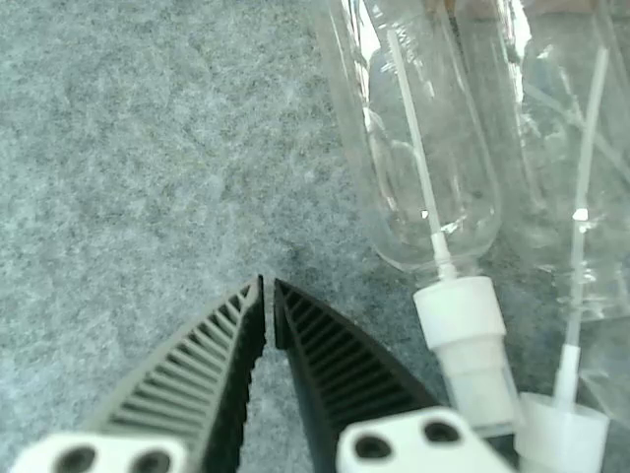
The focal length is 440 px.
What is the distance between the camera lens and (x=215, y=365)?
96 millimetres

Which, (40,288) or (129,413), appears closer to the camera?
(129,413)

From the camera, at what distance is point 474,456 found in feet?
0.24

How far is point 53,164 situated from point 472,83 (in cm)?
15.8

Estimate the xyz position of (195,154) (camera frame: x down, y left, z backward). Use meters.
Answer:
(-0.034, 0.045, -0.166)

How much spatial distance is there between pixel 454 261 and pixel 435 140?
42 millimetres

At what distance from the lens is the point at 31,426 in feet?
0.52

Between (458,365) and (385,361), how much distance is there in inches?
1.50

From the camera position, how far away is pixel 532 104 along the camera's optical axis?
0.483 feet

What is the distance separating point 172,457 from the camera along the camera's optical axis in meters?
0.07

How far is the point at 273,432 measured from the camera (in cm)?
15.7

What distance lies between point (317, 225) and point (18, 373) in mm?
121

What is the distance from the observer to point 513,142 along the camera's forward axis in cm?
14.8

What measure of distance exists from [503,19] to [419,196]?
2.72 inches

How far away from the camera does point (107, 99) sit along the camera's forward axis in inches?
6.78

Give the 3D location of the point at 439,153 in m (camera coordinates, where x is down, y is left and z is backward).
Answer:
(-0.031, -0.042, -0.149)

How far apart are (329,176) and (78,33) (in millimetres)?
118

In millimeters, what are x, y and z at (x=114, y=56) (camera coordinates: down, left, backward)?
(-74, 78, -175)

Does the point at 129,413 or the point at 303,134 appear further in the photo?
the point at 303,134

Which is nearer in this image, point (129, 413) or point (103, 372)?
point (129, 413)

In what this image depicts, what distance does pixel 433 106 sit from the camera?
15.2cm
